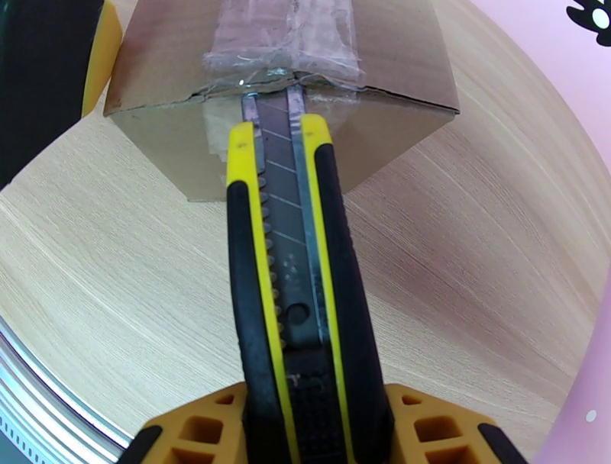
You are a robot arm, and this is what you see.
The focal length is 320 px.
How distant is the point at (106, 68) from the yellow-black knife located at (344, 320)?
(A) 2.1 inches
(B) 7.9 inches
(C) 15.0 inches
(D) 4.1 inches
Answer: (D) 4.1 inches
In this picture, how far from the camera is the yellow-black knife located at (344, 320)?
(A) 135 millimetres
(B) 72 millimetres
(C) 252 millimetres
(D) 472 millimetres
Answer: (B) 72 millimetres
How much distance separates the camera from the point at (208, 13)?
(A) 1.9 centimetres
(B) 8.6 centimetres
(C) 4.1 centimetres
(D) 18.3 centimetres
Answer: (B) 8.6 centimetres
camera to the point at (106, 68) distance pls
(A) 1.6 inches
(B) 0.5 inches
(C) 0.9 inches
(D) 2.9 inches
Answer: (D) 2.9 inches
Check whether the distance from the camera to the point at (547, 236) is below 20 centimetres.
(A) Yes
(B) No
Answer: (B) No
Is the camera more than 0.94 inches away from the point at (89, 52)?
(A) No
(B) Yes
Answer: (B) Yes
